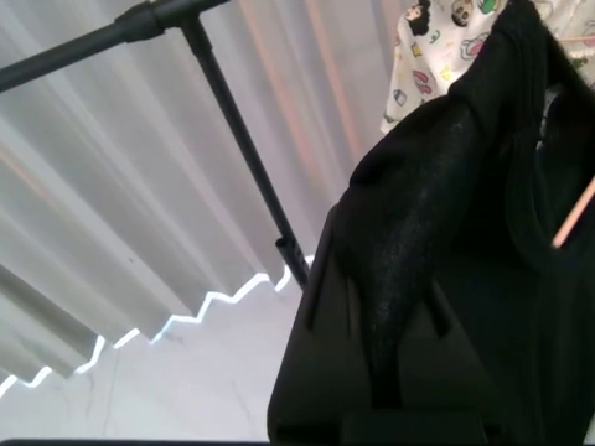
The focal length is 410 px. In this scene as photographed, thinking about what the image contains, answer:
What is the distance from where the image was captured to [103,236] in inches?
50.96

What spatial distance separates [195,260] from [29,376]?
0.82 m

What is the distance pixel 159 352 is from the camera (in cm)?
153.3

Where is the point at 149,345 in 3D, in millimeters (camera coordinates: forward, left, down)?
(1565, 562, 467)

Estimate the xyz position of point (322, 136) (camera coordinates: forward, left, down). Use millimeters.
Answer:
(1239, -80, -265)

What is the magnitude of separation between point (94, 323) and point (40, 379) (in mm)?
358

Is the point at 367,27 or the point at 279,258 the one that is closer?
the point at 367,27

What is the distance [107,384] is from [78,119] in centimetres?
98.0

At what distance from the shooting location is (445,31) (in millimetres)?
626

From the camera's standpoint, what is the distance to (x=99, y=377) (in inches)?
60.59

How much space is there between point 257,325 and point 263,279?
18.1 cm

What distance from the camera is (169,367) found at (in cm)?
148.1

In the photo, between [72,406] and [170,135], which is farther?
[72,406]

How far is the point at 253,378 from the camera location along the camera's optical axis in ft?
4.44

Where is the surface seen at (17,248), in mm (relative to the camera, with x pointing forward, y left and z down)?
(1252, 835, 77)

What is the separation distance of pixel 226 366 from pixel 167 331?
311 mm

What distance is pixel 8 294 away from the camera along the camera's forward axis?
1349mm

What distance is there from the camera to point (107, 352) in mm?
1602

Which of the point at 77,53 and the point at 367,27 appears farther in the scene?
the point at 367,27

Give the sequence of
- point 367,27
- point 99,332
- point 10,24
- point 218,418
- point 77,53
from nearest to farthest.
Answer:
point 77,53 → point 10,24 → point 367,27 → point 218,418 → point 99,332

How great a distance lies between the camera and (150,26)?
17.53 inches

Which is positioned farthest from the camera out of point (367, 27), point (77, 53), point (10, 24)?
point (367, 27)

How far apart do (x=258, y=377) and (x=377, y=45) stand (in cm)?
110.1
